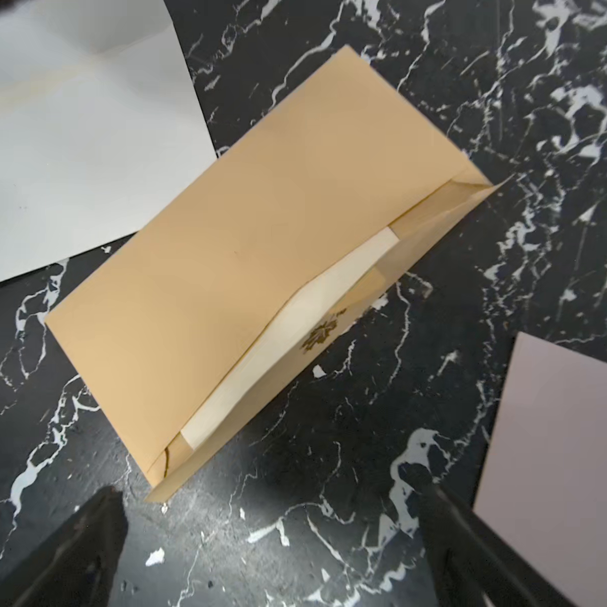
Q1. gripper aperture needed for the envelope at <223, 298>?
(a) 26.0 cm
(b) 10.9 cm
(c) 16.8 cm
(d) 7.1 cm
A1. b

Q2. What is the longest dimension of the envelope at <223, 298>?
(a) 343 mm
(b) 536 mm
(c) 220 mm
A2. c

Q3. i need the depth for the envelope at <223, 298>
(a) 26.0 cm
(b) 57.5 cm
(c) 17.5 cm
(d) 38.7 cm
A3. c

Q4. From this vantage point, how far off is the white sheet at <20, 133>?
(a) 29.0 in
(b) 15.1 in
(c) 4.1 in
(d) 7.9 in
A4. d

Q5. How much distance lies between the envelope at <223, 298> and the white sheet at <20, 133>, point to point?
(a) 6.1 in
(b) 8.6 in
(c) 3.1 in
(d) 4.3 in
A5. a

